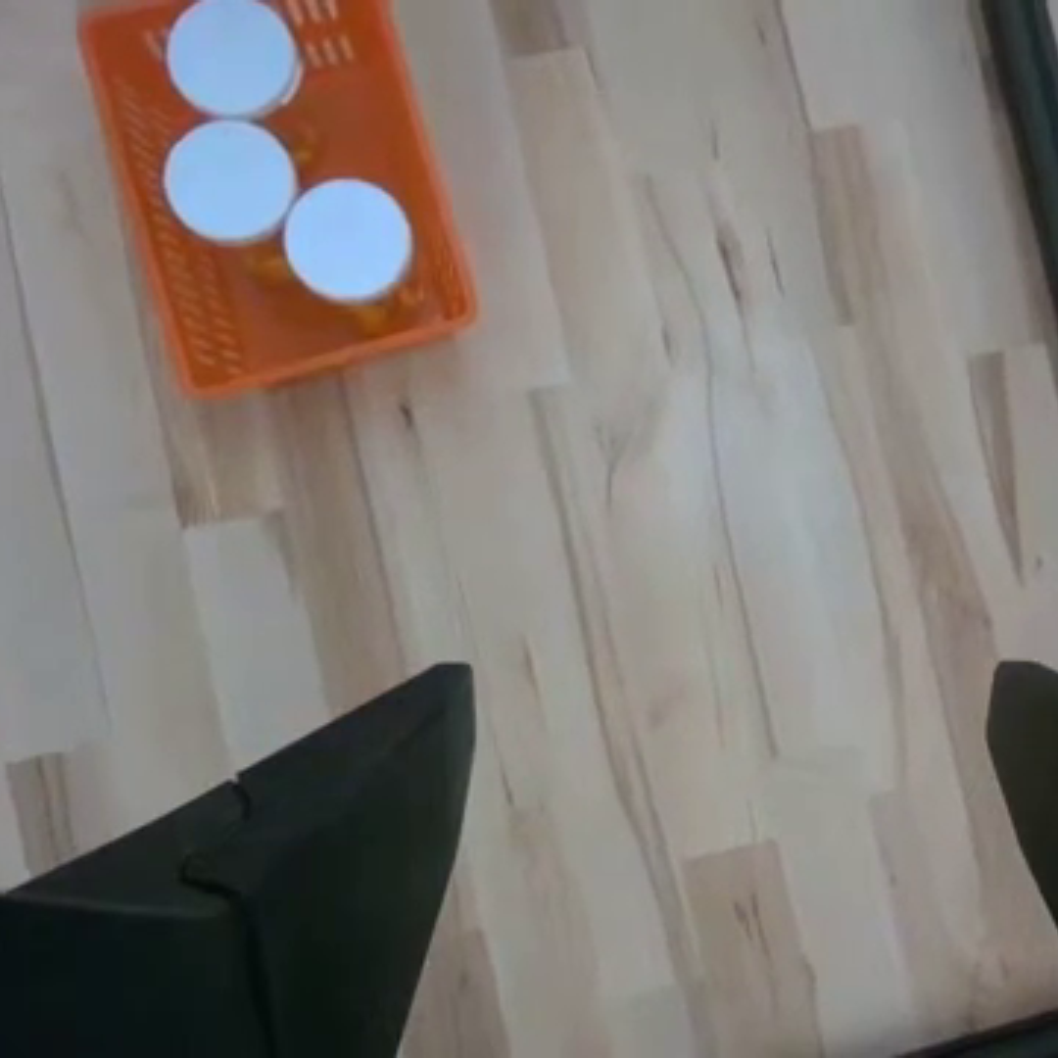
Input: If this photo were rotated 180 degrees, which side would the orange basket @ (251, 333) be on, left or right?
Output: right
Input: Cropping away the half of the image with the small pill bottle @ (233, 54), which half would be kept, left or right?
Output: right
